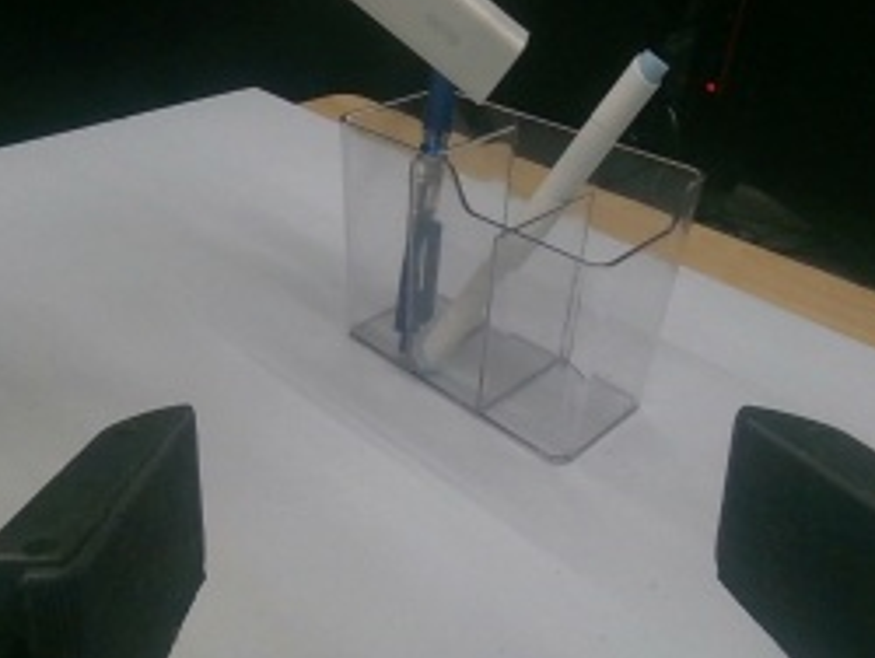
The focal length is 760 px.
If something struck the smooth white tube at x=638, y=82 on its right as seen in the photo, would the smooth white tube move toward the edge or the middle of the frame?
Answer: The middle
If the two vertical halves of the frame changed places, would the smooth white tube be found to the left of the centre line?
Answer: Yes
